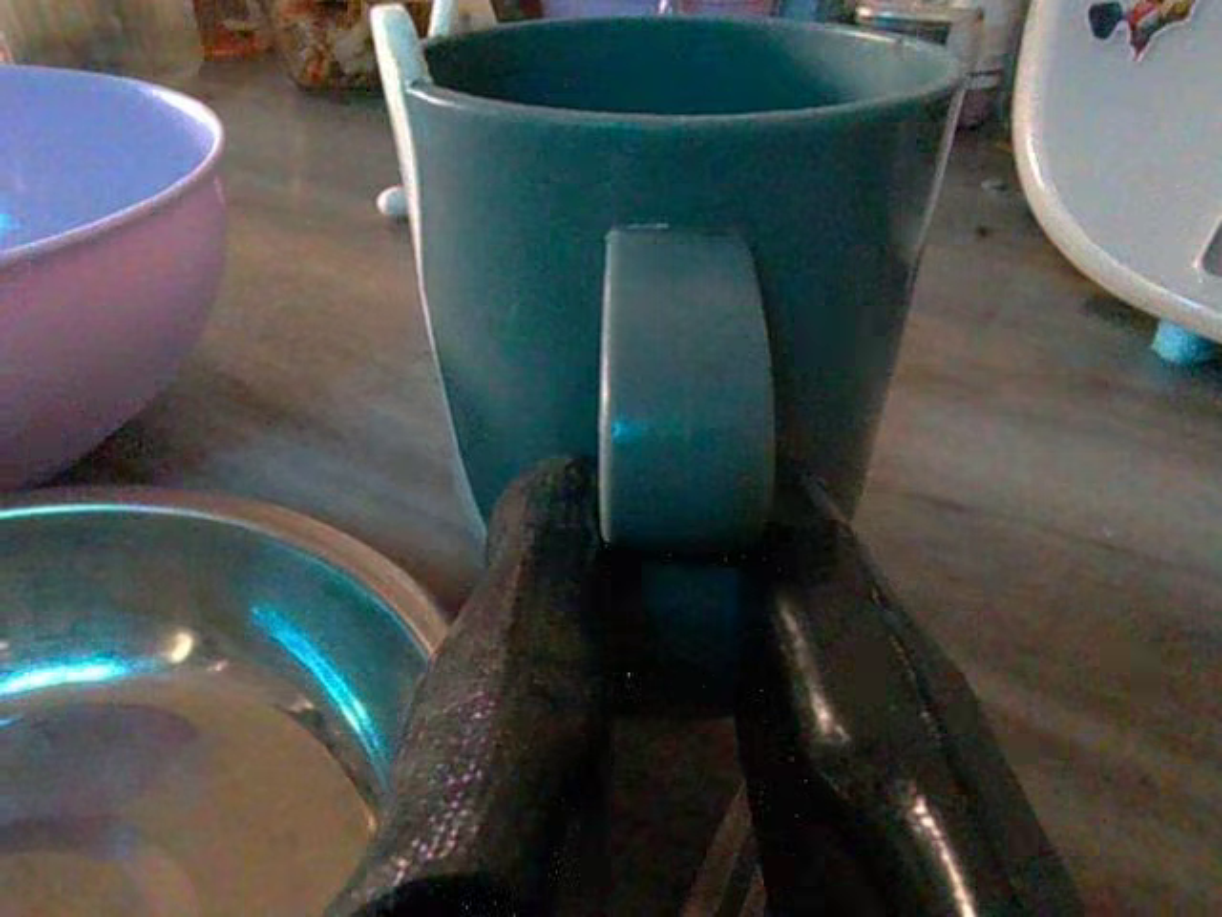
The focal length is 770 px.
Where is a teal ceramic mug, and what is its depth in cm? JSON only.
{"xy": [673, 211], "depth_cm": 8.6}
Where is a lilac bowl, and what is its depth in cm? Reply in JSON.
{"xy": [104, 300], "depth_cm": 14.2}
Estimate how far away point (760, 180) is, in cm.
8.4
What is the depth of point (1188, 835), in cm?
12.0
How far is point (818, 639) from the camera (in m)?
0.06
